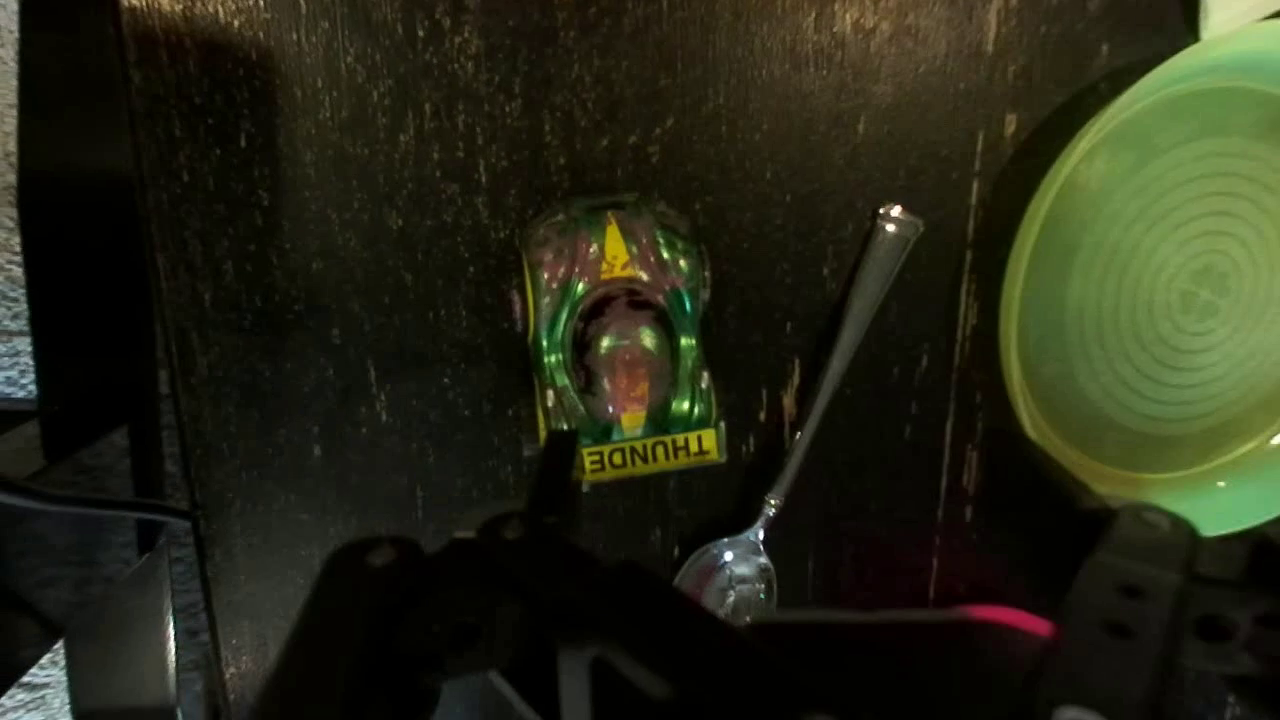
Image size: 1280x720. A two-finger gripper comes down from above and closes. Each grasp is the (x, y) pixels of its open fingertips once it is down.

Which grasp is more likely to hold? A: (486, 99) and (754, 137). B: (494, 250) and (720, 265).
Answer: B

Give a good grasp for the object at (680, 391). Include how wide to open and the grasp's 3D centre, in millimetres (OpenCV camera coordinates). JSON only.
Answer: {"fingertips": [[489, 327], [726, 328]], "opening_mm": 77, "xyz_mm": [-11, -12, 234]}

